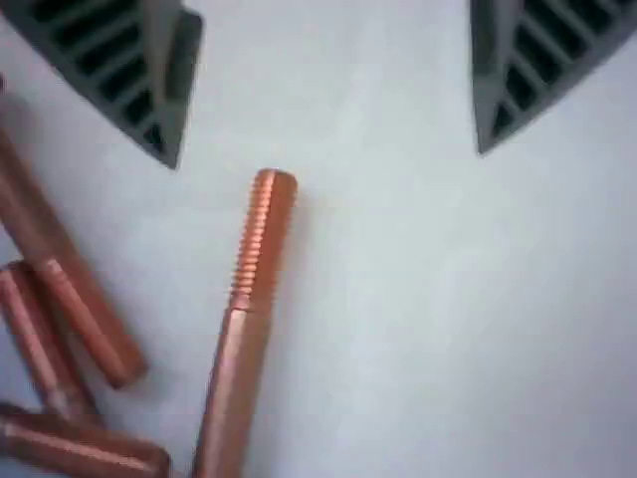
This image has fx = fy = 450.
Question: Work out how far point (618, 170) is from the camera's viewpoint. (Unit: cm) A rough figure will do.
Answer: Roughly 21 centimetres.

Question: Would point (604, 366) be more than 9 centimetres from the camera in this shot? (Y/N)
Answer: Y

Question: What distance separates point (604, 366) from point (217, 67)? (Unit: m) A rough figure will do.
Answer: Roughly 0.23 metres in a straight line.

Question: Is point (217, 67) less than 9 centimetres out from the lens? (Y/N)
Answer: N

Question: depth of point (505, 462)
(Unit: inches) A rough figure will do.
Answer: Somewhere near 8 inches.

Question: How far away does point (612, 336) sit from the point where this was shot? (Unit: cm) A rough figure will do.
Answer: Roughly 21 centimetres from the viewpoint.

